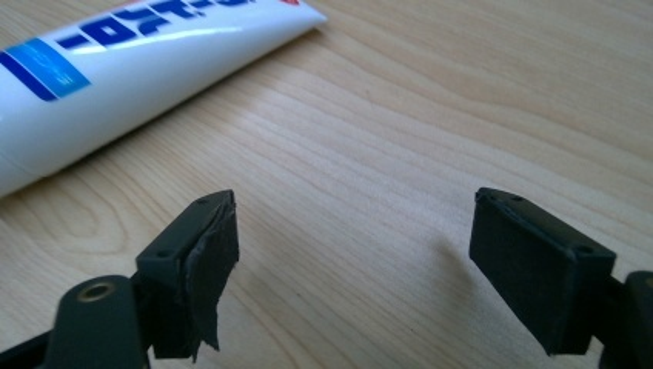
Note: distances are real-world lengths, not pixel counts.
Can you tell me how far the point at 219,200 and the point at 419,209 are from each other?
70 mm

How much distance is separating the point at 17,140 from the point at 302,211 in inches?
3.62

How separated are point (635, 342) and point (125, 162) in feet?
0.505

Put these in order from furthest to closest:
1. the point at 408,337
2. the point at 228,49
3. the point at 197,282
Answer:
1. the point at 228,49
2. the point at 408,337
3. the point at 197,282

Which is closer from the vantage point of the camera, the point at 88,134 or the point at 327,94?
the point at 88,134

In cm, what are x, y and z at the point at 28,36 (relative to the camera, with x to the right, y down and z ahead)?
(-14.7, -7.4, 16.5)

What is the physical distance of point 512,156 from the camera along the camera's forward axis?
128 millimetres

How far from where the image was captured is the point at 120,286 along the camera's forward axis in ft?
0.193

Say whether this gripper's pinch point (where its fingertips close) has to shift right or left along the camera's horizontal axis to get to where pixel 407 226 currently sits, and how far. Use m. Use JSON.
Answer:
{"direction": "right", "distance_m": 0.020}

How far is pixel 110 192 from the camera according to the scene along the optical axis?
0.413 ft

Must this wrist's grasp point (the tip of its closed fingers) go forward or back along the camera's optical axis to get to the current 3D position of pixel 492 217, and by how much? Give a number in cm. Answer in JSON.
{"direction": "back", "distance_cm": 3.1}

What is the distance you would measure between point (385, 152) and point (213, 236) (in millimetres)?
78

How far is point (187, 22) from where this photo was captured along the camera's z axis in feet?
0.411

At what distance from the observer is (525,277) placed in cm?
7.2

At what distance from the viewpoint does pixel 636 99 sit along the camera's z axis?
13.7cm

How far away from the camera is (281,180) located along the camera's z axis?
0.126 meters

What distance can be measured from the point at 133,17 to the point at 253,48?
44 millimetres

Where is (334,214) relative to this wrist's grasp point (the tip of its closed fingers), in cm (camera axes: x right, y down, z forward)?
(-0.6, 0.4, 0.8)

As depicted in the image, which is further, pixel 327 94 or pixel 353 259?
pixel 327 94

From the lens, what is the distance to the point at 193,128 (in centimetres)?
13.7

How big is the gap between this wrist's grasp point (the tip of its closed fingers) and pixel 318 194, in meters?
0.016

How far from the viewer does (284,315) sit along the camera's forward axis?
106 mm

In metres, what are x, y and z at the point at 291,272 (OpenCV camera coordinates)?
(-0.011, 0.030, 0.112)

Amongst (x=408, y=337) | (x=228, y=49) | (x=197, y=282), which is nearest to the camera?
(x=197, y=282)

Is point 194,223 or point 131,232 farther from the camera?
point 131,232

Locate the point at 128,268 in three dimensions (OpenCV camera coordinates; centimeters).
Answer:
(-6.7, 2.9, 11.4)

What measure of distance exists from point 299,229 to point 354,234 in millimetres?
19
